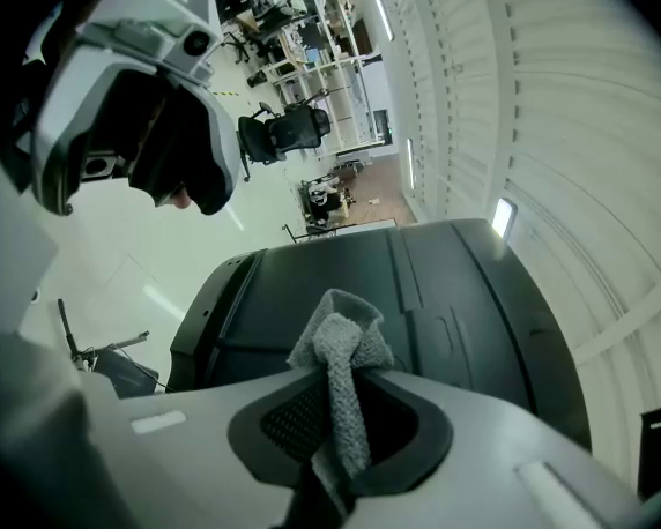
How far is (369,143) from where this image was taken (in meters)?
3.79

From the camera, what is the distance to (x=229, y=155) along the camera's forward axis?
0.255ft

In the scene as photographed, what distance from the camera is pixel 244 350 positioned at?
0.835 ft

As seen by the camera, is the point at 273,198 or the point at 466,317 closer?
the point at 466,317

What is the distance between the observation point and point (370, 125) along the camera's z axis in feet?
11.55

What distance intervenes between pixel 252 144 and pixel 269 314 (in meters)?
1.93

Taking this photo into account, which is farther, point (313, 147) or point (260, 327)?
point (313, 147)

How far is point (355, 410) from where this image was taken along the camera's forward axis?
0.251ft

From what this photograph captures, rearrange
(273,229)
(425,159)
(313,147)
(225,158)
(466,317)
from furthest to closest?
1. (425,159)
2. (273,229)
3. (313,147)
4. (466,317)
5. (225,158)

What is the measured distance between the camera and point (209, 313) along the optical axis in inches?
11.74

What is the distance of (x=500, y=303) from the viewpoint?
0.580 feet

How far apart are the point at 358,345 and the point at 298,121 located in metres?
2.40

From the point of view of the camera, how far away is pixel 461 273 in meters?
0.23

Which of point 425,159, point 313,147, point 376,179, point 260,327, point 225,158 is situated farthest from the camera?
point 376,179

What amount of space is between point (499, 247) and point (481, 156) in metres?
2.39

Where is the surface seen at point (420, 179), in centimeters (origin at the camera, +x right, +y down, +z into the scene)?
(219.2, -216.7, 383.3)

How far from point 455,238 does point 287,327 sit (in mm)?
349

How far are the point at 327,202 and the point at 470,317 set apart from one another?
3.86m

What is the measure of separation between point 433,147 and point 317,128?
2.49 m

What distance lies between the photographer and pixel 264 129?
1.73 m

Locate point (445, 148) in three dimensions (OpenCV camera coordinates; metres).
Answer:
(1.938, -2.068, 2.375)

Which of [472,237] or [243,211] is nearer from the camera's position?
[472,237]

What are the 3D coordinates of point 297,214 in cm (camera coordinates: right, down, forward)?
(-65.0, -98.7, 337.6)
